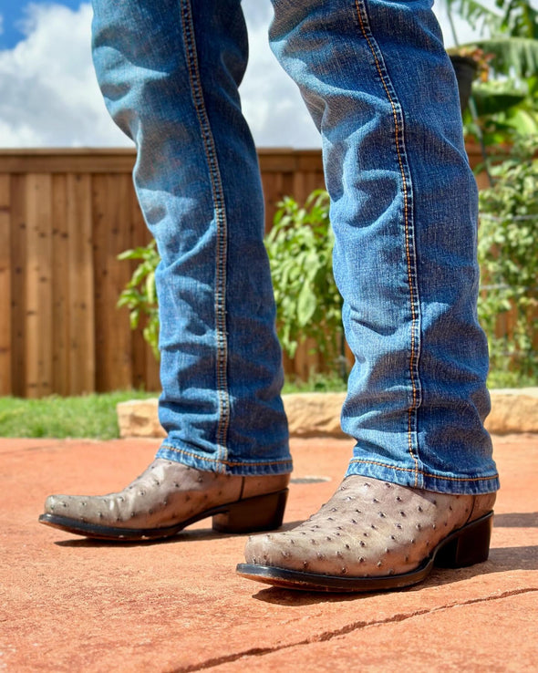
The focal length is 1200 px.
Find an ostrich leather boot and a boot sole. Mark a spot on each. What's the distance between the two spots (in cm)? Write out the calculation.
Ostrich leather boot: at (374, 539), depth ≈ 132.5 cm
Boot sole: at (441, 555), depth ≈ 139.4 cm
Offset across the image ≈ 9.0 cm
Depth offset = 139.4 - 132.5 = 6.9 cm
Distance = √(offset across the image² + depth offset²) = √(9.0² + 6.9²) = 11.3 cm
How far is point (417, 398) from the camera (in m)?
1.355
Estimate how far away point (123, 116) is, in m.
1.609
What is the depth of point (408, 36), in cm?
137.2
